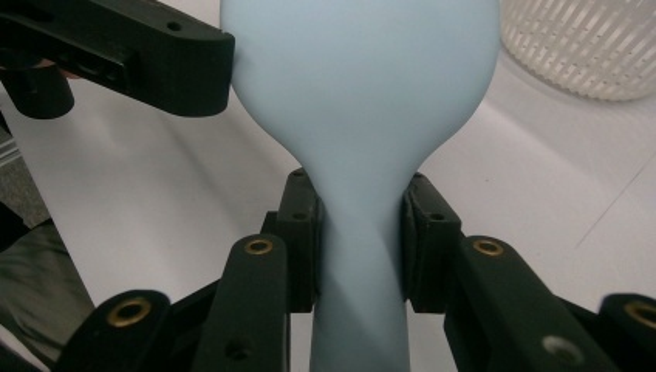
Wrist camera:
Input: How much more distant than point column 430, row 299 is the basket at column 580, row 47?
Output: It's 4.7 inches farther away.
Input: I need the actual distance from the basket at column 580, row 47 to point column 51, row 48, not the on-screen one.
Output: It comes to 10.1 inches.
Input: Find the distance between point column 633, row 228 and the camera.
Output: Around 7.2 inches.
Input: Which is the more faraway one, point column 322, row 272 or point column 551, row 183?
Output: Probably point column 551, row 183.
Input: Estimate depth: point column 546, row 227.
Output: It's 7.2 inches away.
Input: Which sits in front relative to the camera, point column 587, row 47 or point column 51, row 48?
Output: Going with point column 51, row 48.
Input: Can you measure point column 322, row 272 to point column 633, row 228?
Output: The distance is about 7.6 inches.
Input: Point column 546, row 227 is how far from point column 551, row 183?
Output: Straight line: 1.2 inches.
